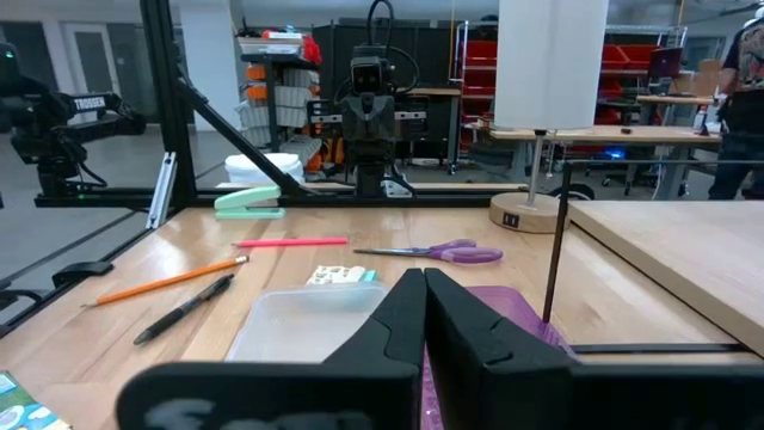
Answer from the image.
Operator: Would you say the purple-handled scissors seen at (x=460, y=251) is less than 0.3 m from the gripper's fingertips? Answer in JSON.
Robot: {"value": false}
